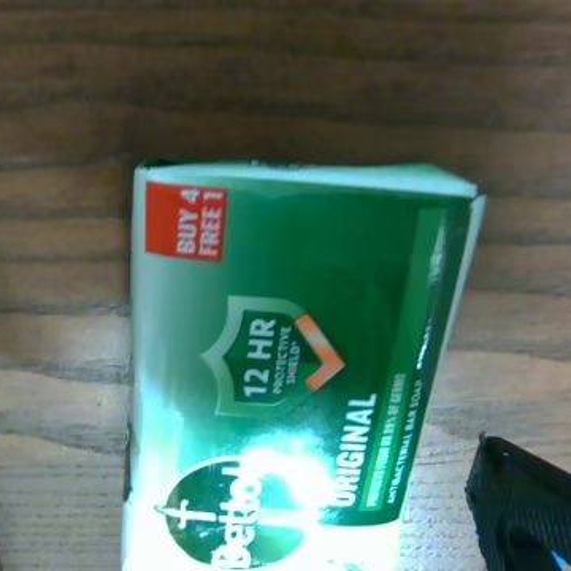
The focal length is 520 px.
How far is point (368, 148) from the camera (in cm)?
10.0
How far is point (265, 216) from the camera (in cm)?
7.8
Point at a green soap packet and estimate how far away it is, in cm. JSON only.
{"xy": [302, 260], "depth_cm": 7.9}
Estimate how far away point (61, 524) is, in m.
0.134
